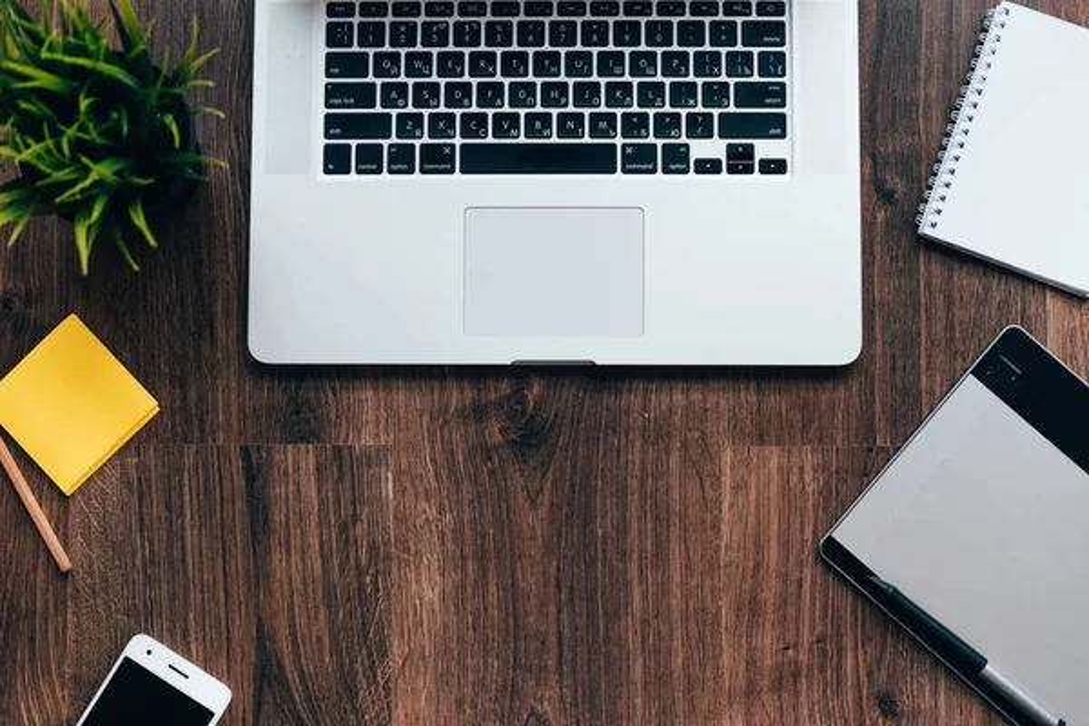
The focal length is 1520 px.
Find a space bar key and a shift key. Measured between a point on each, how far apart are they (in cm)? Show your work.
Space bar key: at (538, 158), depth ≈ 91.0 cm
Shift key: at (752, 126), depth ≈ 90.3 cm
Difference in the image plane ≈ 12.9 cm
Depth difference = 91.0 - 90.3 = 0.7 cm
Distance = √(difference in the image plane² + depth difference²) = √(12.9² + 0.7²) = 12.9 cm
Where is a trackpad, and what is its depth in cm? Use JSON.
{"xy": [554, 273], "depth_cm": 91.5}
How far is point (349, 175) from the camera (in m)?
0.910
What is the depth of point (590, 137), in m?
0.908
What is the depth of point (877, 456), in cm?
92.2
